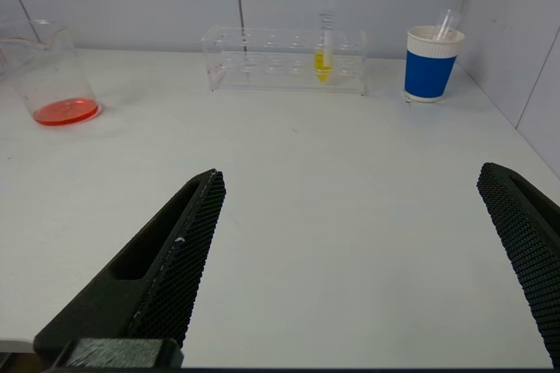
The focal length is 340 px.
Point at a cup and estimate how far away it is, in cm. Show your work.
Pixel: (432, 53)
Endpoints: (431, 102), (436, 26)
Size in the image = sqrt((436 - 431)**2 + (102 - 26)**2) = 76 px
Real size ~ 11.0 cm
Distance = focal length * real size / size in the image = 340 * 11.0 / 76 = 49.2 cm
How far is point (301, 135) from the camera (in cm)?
41.9
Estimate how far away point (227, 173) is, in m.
0.354
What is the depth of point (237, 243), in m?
0.280
